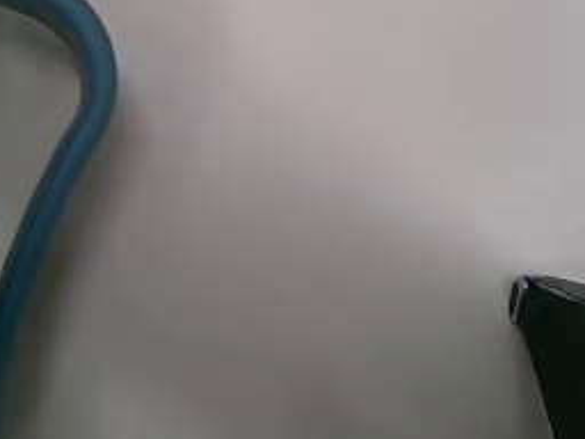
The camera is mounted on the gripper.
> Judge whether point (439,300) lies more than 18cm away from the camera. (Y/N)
N
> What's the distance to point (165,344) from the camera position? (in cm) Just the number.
11.4
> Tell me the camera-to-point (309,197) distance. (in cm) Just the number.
11.2
